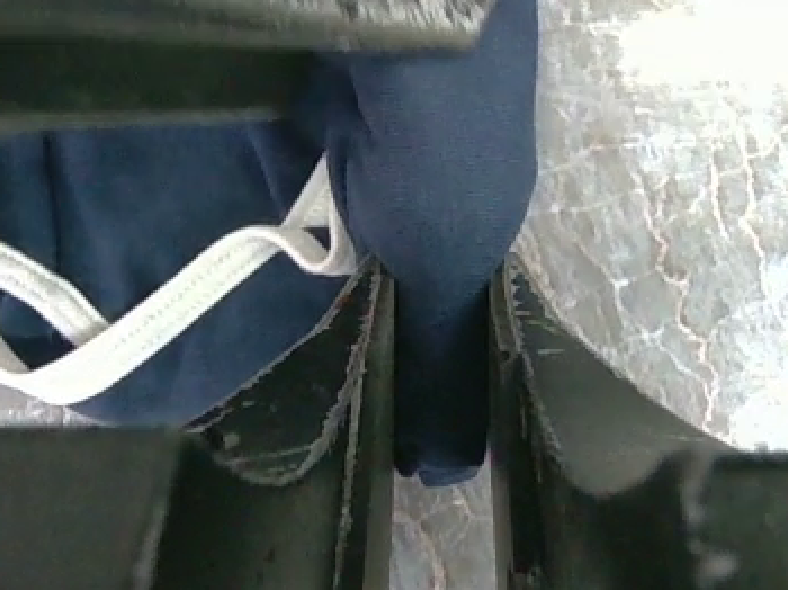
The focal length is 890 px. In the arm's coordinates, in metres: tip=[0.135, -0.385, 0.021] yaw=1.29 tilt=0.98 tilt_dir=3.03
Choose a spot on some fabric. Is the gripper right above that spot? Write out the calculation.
Fabric: pixel (426, 138)
Going straight down, the gripper lands at: (442, 276)
Gap right in the image ≈ 0.004 m
Gap up in the image ≈ 0.021 m
Image right, in the arm's axes = (cos(yaw), sin(yaw)) = (cos(1.29), sin(1.29)) = (0.277, 0.961)
Image up, in the arm's axes = (-sin(yaw), cos(yaw)) = (-0.961, 0.277)
Move = gap right × image right + gap up × image up = 0.004 × (0.277, 0.961) + 0.021 × (-0.961, 0.277) = (-0.019, 0.010) m
Target = tip + move = (0.135, -0.385) + (-0.019, 0.010) = (0.116, -0.375) m
Distance to move = √((-0.019)² + 0.010²) = 0.021 m
Lined up (within 0.02 m)? 0.021 ≥ 0.02, so no
